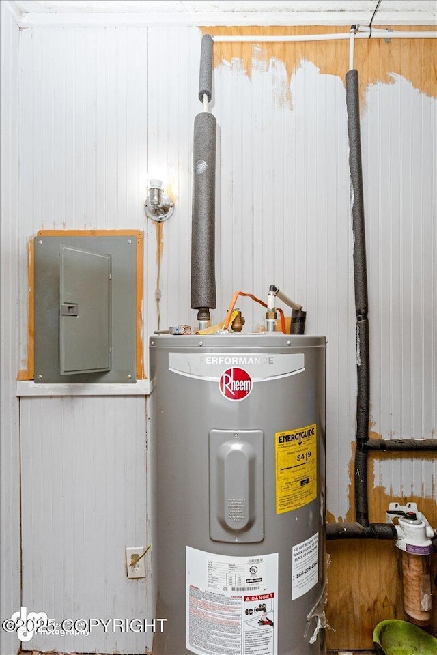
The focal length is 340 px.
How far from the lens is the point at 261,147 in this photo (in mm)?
1146

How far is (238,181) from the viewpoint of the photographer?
1143mm

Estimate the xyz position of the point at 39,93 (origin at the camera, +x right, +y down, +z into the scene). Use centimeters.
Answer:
(-61, -81, 115)

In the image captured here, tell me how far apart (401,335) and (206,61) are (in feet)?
3.61

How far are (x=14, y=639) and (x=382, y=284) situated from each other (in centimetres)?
169

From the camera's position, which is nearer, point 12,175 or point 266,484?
point 266,484

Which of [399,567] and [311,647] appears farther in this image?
[399,567]

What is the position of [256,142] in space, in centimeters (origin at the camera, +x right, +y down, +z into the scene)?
(13, -63, 115)

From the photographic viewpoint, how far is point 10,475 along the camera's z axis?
1.09 metres

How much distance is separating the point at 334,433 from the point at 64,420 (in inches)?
36.1

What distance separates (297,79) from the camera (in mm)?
1143

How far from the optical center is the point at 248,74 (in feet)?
3.75

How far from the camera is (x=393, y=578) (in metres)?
1.13

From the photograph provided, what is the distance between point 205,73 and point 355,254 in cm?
75

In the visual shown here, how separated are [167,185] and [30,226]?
491 millimetres

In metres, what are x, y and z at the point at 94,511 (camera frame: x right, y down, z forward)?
(-0.42, 0.62, 1.12)

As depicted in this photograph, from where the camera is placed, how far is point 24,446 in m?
1.13

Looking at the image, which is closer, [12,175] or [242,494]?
[242,494]

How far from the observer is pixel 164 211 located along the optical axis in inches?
44.5

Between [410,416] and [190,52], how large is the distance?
1448 mm

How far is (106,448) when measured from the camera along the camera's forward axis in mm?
1128
